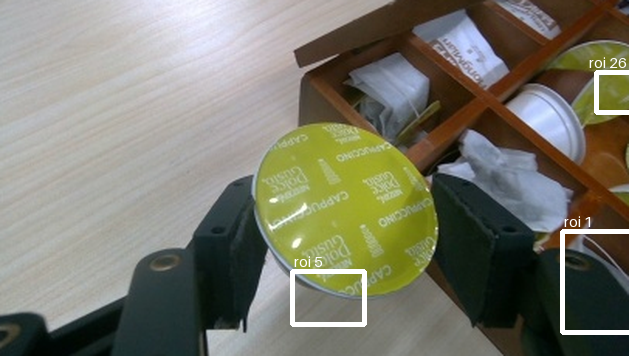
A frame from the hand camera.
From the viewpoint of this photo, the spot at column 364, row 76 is 6.7 inches away.
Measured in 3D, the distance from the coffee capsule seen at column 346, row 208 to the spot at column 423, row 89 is 4.8 inches.
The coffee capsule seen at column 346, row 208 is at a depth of 3.3 inches.
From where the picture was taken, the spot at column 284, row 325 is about 6.3 inches away.
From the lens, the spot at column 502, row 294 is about 2.8 inches away.
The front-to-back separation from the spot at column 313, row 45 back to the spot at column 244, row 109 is 2.1 inches.
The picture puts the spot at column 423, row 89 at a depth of 7.0 inches.
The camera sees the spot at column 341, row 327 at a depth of 6.4 inches.
